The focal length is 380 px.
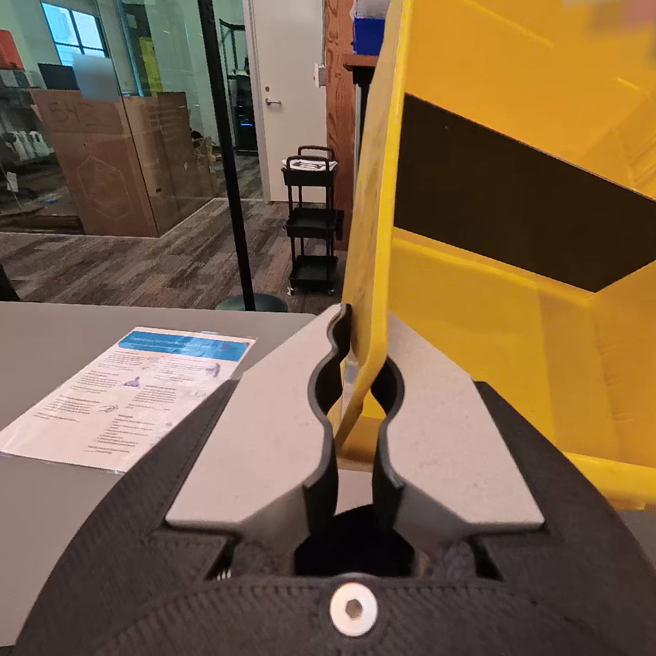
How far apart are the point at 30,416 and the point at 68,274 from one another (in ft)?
8.013

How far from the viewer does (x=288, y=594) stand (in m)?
0.049

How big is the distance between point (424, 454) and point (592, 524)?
0.097ft

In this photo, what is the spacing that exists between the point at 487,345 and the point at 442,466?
0.172 m

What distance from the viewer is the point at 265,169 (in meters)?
4.050

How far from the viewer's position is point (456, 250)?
246 millimetres

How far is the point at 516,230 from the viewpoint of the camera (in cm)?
22.5

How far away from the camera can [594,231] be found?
0.216 meters

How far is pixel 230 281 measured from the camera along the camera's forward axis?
246.4cm

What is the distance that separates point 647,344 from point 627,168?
0.452 ft

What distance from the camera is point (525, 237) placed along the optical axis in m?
0.229

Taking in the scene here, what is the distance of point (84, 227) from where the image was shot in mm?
3133

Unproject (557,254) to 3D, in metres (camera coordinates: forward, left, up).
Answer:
(0.235, -0.147, 0.047)

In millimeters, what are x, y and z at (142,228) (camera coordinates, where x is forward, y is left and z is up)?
(3087, 1406, 757)

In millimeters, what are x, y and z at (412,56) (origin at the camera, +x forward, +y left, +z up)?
(265, -59, 184)

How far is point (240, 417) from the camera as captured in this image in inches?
3.35
